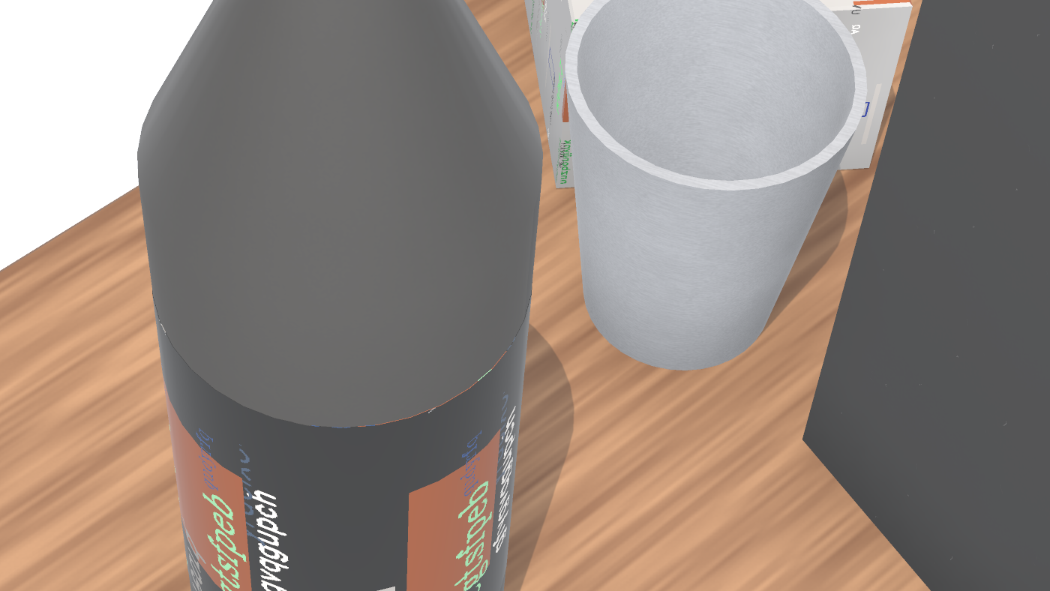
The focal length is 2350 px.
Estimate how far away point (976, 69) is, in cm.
48.8
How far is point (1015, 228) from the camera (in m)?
0.501
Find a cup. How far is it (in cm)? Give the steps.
Position in the image: (704, 119)
Opposite edges: (574, 185), (829, 185)
Size in pixels = 829 - 574 = 255 px
Physical size ≈ 6.5 cm
Distance = focal length * physical size / size in pixels = 2350 * 6.5 / 255 = 59.9 cm
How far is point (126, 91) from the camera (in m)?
1.878
